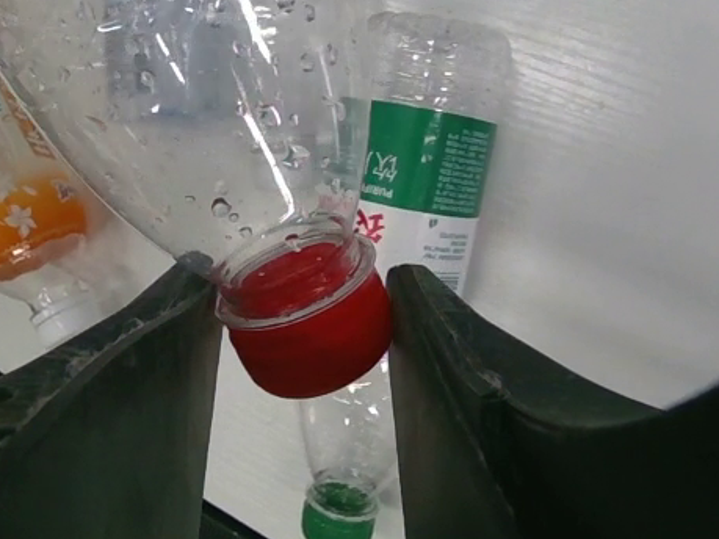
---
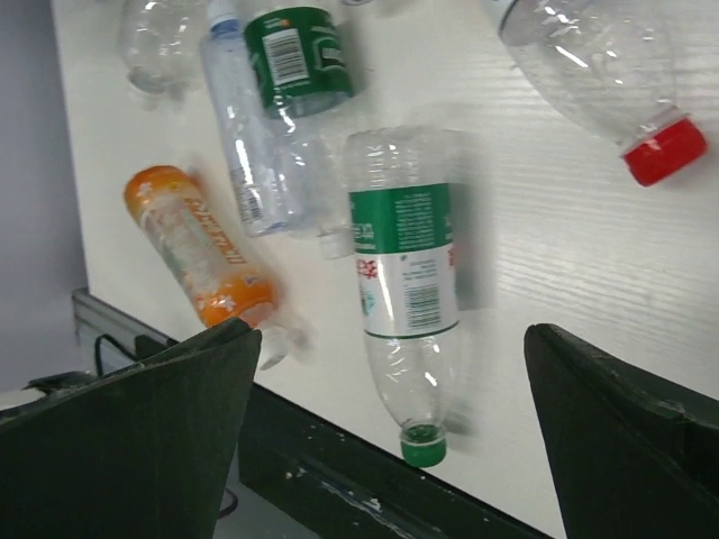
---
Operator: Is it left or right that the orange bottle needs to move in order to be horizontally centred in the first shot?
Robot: right
